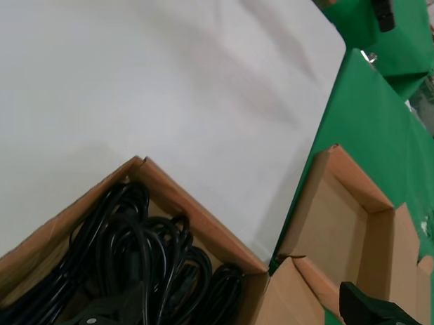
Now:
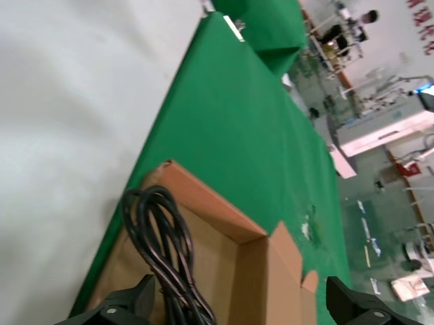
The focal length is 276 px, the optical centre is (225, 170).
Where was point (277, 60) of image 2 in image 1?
[403, 84]
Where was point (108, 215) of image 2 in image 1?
[301, 170]
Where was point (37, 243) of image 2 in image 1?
[276, 173]
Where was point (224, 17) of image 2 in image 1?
[361, 52]
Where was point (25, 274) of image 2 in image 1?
[273, 185]
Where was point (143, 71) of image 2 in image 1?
[313, 92]
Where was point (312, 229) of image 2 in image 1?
[430, 228]
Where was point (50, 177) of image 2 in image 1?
[278, 144]
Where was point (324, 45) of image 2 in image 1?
out of view
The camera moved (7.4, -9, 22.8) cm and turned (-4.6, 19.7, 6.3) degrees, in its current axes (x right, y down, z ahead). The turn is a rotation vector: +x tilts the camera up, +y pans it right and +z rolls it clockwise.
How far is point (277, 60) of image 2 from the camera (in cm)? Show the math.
In image 1: (403, 84)
Lens distortion: small
Corrected for the turn = (403, 84) rotated by (4.6, -19.7, -6.3) degrees = (282, 60)
Parallax in x = 282 - 277 = 5 px, too small to triangulate
Estimated depth ≈ 129.0 cm
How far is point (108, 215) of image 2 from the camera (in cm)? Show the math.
In image 1: (301, 170)
Lens distortion: small
Corrected for the turn = (301, 170) rotated by (4.6, -19.7, -6.3) degrees = (203, 145)
Parallax in x = 203 - 108 = 95 px
Pixels from centre = 203 - 225 = -22 px
Depth = (focal length × move right - pixels from centre × move ahead) / parallax = (276 × 7.4 - (-22) × 22.8) / 95 = (2042.4 - (-501.6)) / 95 = 2544 / 95 = 26.8 cm
